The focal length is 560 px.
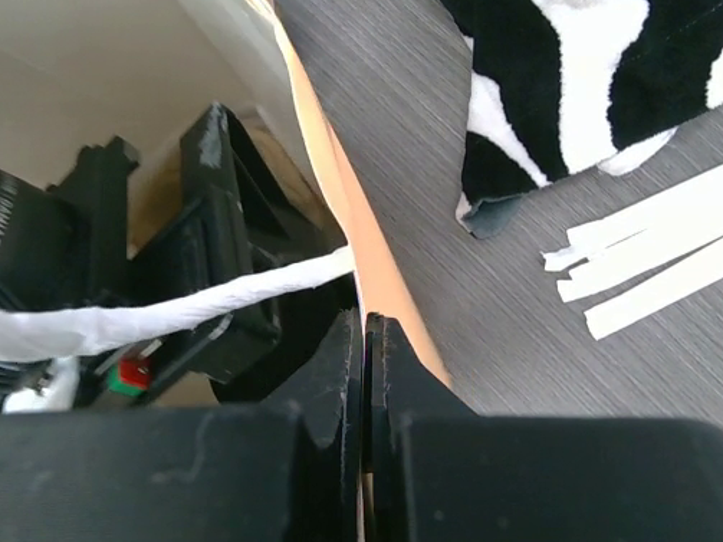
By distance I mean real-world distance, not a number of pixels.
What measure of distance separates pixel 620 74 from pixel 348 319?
0.24m

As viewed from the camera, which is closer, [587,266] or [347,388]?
[347,388]

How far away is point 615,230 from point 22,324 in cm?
33.6

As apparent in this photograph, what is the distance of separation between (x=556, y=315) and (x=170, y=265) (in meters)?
0.28

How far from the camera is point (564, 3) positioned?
300 mm

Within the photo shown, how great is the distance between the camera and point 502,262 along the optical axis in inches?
14.63

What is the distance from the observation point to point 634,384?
0.35m

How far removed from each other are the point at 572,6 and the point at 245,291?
0.860 feet

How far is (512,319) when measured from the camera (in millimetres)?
366

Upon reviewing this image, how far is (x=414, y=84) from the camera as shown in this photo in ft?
1.30

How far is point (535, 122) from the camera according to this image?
34.0cm

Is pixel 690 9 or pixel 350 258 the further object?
pixel 690 9

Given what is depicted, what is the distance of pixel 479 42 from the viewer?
1.154 ft

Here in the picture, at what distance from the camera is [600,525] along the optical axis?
31mm

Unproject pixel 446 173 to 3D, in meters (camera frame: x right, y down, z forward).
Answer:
(0.059, -0.067, 0.385)

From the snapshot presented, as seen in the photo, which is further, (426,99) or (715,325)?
(426,99)

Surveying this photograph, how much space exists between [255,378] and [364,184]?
24.3cm

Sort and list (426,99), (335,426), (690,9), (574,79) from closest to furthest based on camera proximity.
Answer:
(335,426), (690,9), (574,79), (426,99)

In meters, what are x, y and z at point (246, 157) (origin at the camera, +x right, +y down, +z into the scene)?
(-0.042, -0.042, 0.210)

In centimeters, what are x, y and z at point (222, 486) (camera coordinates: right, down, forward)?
(-0.8, 1.2, 3.3)

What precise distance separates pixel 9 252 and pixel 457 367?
281mm

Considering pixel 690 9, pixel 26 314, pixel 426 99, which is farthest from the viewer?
pixel 426 99

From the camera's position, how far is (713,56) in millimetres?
272
